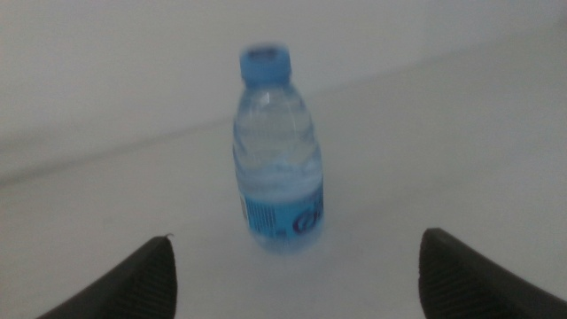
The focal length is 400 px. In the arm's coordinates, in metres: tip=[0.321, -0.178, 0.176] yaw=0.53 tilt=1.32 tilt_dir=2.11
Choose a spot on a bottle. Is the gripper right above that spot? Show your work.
Bottle: pixel (276, 159)
Spot straight below the gripper: below the image
Error right in the image ≈ -0.011 m
Error up in the image ≈ 0.140 m
Image right, in the arm's axes = (cos(yaw), sin(yaw)) = (cos(0.53), sin(0.53)) = (0.863, 0.506)
Image up, in the arm's axes = (-sin(yaw), cos(yaw)) = (-0.506, 0.863)
Move = error right × image right + error up × image up = -0.011 × (0.863, 0.506) + 0.140 × (-0.506, 0.863) = (-0.080, 0.115) m
New position = tip + move = (0.321, -0.178) + (-0.080, 0.115) = (0.241, -0.063) m
Length of the move = √((-0.080)² + 0.115²) = 0.140 m
Lined up (within 0.02 m)? 0.140 ≥ 0.02, so no
